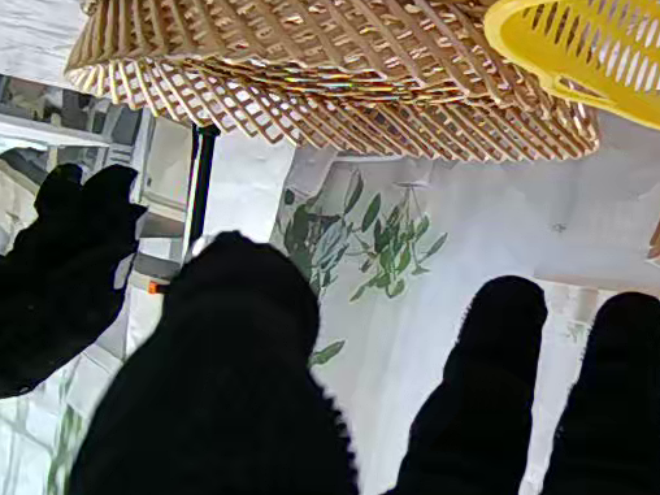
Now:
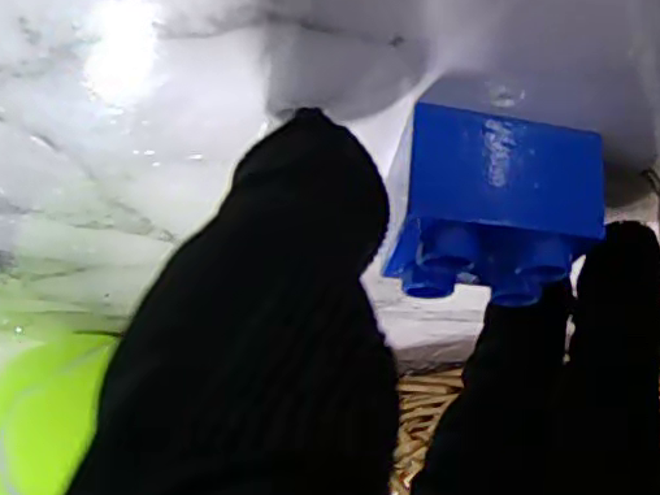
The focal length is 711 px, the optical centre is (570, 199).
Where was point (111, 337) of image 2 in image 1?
out of view
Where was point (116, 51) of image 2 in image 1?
out of view
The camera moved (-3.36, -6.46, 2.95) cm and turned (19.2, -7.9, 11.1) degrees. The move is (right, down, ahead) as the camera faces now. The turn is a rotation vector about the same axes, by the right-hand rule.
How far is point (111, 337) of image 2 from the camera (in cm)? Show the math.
In image 1: out of view, so can't triangulate
Depth ≈ 24.0 cm
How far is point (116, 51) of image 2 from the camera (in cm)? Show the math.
In image 1: out of view, so can't triangulate
Depth ≈ 9.6 cm
